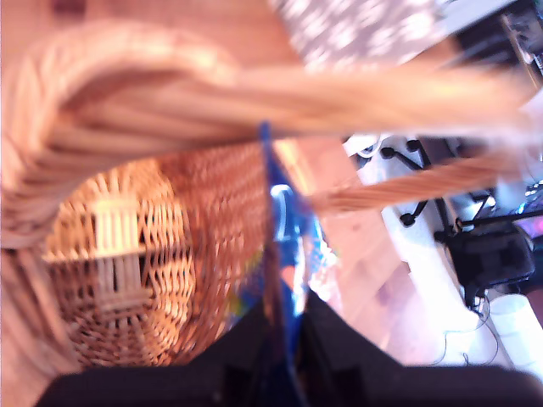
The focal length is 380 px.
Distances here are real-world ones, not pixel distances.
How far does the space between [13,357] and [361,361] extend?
232mm

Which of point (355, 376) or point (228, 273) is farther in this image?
point (228, 273)

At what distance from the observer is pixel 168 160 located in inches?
12.50

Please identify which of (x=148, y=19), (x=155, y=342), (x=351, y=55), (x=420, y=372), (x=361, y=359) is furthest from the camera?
(x=351, y=55)

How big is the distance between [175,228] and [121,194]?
0.159 feet

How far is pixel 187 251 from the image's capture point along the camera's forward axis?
315 millimetres

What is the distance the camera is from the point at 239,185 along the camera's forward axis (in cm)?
28.6

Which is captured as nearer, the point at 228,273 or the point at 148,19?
the point at 228,273

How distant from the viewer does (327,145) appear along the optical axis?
555 mm

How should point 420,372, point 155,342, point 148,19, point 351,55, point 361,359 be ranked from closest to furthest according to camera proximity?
point 420,372
point 361,359
point 155,342
point 148,19
point 351,55

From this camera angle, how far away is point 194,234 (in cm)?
31.8

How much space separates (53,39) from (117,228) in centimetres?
17.7

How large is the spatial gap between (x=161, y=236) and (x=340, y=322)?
23.4 cm

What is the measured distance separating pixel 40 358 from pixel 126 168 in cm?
14.5

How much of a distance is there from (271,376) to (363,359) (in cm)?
2.5

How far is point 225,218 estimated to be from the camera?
0.976ft

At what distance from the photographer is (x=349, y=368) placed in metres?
0.074

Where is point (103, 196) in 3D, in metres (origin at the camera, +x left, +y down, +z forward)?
(0.131, -0.009, 0.289)

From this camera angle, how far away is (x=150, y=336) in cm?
27.7

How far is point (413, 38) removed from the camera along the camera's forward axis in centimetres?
49.9

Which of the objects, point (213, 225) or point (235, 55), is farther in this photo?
point (235, 55)

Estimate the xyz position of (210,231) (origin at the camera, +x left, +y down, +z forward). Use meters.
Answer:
(0.053, 0.019, 0.308)

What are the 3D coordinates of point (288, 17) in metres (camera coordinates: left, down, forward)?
(-0.017, -0.276, 0.558)
